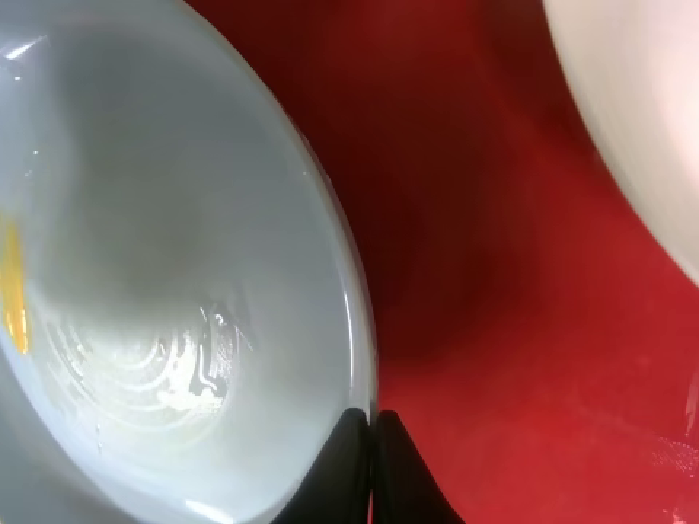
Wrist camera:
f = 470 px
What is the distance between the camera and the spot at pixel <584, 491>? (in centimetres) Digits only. 10.4
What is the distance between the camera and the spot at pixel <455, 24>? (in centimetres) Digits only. 9.5
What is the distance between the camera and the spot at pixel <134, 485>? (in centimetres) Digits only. 16.1
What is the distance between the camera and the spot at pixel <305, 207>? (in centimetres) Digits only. 11.1
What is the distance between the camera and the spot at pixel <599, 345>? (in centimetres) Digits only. 9.6
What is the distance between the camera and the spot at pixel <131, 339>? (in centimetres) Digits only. 14.4
